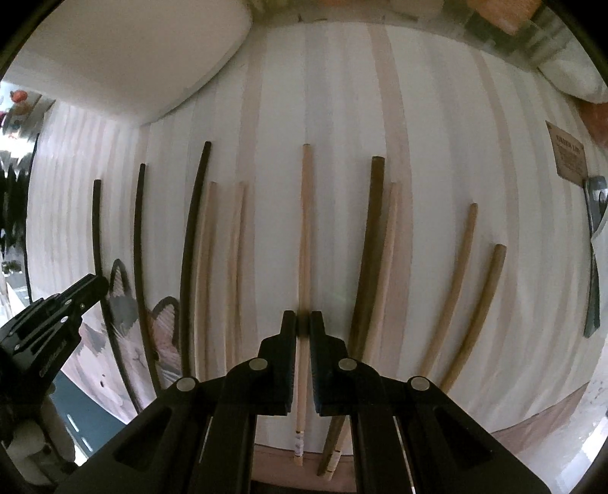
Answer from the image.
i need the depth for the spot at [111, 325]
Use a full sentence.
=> Seen from the camera, the spot at [111, 325] lies at a depth of 16.4 cm.
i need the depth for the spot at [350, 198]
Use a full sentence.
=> Seen from the camera, the spot at [350, 198] lies at a depth of 11.3 cm.
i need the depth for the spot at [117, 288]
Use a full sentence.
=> Seen from the camera, the spot at [117, 288] lies at a depth of 15.5 cm.
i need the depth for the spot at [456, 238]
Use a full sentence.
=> Seen from the camera, the spot at [456, 238] lies at a depth of 10.4 cm.
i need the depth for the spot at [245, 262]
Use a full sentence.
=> Seen from the camera, the spot at [245, 262] lies at a depth of 12.8 cm.
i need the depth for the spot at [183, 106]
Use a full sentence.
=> Seen from the camera, the spot at [183, 106] lies at a depth of 12.6 cm.
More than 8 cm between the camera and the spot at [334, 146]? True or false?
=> true
